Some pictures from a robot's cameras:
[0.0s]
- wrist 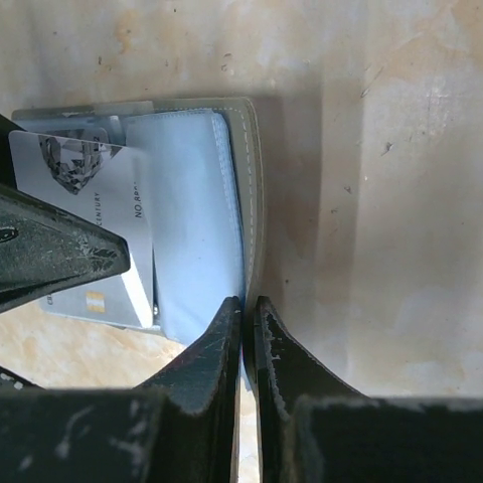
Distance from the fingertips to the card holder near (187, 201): 4 centimetres.
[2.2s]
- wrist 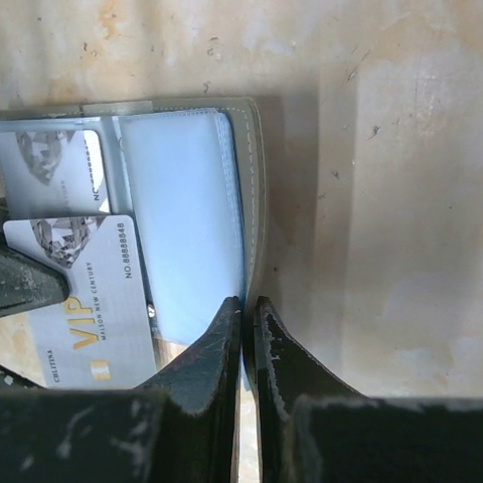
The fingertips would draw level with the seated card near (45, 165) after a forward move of 6 centimetres.
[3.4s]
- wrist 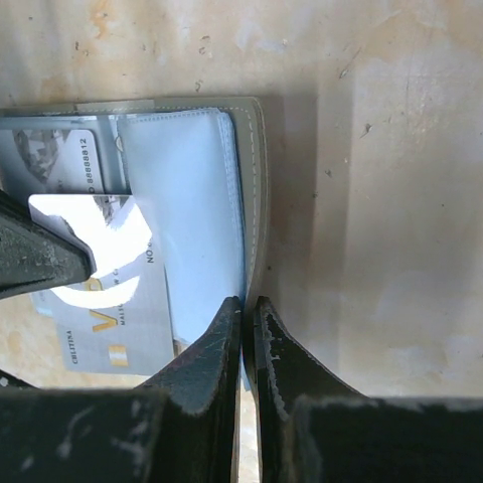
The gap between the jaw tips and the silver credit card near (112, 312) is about 7 centimetres.
